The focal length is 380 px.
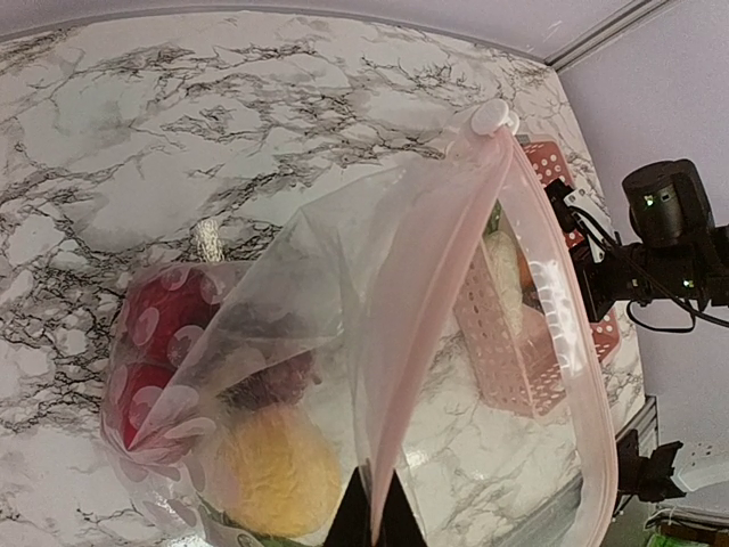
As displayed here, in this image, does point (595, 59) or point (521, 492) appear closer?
point (521, 492)

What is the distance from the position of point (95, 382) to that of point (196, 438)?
13.5 cm

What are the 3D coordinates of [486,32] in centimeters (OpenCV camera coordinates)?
(19.7, -42.3, 54.2)

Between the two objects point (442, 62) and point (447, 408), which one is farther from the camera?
point (442, 62)

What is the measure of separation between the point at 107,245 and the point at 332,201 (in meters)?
0.211

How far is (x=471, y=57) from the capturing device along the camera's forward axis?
521 mm

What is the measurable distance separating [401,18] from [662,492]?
80.4 centimetres

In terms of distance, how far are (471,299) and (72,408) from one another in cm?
38.7

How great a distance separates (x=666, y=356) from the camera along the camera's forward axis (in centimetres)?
59.9

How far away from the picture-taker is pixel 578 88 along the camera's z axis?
0.641 metres

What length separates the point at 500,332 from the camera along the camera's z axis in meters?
0.364

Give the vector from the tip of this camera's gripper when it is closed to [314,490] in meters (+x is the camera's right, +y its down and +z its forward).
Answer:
(-0.031, 0.059, 0.091)

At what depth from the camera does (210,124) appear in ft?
1.076

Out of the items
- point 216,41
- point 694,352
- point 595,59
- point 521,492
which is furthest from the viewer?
point 595,59

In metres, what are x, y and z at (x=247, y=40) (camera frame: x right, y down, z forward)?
(-0.139, -0.270, 0.359)

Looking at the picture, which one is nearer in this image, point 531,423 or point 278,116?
point 278,116

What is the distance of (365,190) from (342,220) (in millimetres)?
42

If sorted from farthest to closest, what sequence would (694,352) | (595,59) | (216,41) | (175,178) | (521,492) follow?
(595,59) → (694,352) → (521,492) → (216,41) → (175,178)

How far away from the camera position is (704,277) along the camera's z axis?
0.250m

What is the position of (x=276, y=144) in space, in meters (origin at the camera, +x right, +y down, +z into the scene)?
(-0.094, -0.135, 0.355)

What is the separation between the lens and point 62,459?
223 millimetres

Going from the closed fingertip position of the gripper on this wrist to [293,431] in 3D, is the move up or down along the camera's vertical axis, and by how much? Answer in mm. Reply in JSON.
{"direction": "down", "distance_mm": 29}

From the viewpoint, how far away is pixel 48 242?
24.7 centimetres

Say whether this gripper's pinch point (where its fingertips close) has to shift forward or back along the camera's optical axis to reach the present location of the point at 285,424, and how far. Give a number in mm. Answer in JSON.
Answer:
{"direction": "forward", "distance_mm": 104}

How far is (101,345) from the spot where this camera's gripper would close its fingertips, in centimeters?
27.6

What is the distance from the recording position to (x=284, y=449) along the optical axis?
0.613 ft

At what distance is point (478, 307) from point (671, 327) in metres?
0.513
